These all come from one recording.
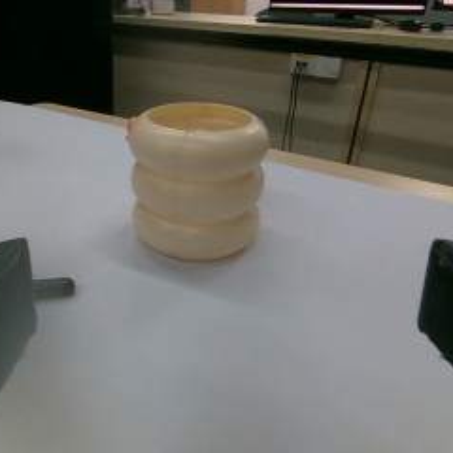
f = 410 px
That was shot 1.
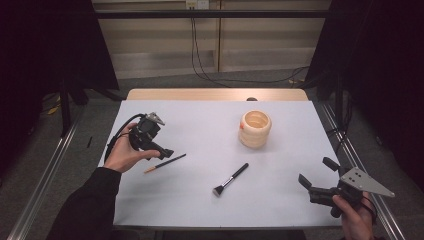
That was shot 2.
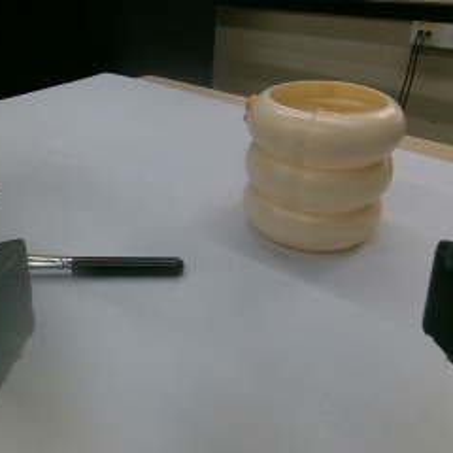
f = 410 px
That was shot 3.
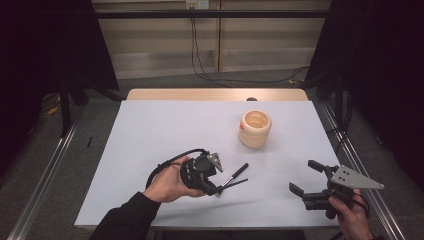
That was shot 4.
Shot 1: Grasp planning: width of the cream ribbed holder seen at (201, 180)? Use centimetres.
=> 9.7 cm.
